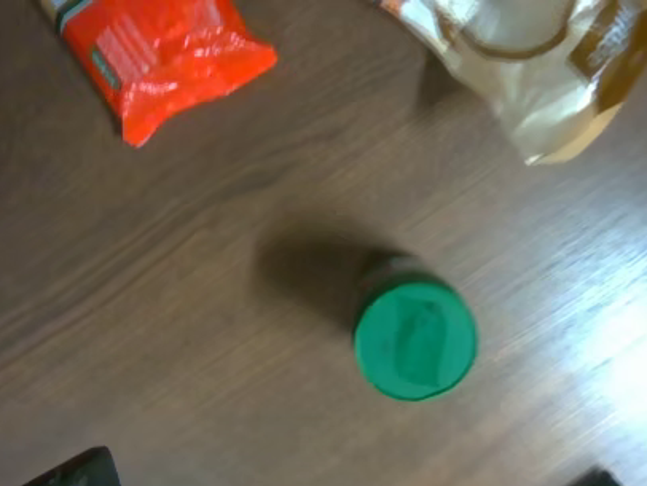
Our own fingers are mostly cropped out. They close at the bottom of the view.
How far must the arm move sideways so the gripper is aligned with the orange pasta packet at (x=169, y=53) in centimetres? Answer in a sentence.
The arm's lateral step to align the jaws with the orange pasta packet at (x=169, y=53) is 12.3 centimeters to the left.
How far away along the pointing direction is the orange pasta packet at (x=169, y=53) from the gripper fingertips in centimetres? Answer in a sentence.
The orange pasta packet at (x=169, y=53) lies ahead of the gripper tips, along the gripper axis, by 23.3 centimeters.
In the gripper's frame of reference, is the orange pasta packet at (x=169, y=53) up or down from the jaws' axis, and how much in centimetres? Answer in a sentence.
To line the gripper up with the orange pasta packet at (x=169, y=53) in its own frame, it must move 7.0 centimeters up.
